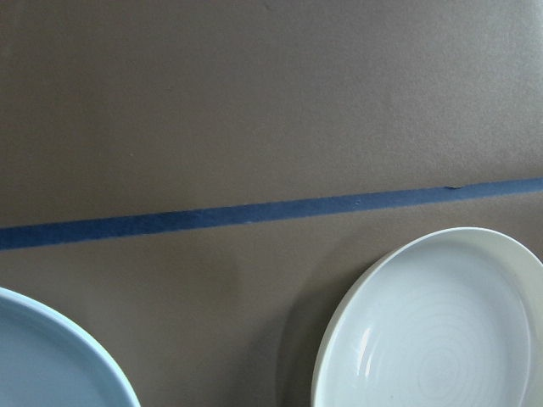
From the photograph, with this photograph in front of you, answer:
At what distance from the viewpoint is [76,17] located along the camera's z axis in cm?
17.5

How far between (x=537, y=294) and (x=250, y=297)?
0.612 feet

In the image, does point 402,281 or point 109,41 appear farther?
point 402,281

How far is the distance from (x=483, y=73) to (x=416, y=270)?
13.7 centimetres

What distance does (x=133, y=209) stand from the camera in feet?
0.615

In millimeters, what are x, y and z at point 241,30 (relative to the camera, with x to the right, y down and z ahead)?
(-15, -92, 202)

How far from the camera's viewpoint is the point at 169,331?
195 mm

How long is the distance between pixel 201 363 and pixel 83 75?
0.147 meters

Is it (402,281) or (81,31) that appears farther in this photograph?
(402,281)

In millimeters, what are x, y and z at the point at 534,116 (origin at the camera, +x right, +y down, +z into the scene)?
(183, -66, 276)

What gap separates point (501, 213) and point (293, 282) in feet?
0.510

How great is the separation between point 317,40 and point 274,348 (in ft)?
0.553

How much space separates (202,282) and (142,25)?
0.410ft

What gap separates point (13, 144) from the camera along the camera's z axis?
0.167 m

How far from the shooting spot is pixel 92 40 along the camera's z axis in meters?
0.177

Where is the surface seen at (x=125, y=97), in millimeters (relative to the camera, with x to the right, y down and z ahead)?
(-66, -52, 182)

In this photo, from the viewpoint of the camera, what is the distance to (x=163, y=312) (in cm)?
19.3

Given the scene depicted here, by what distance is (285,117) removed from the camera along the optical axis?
0.212m

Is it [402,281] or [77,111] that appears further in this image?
[402,281]

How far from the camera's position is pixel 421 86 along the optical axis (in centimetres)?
24.2

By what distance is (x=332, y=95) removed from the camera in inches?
8.69
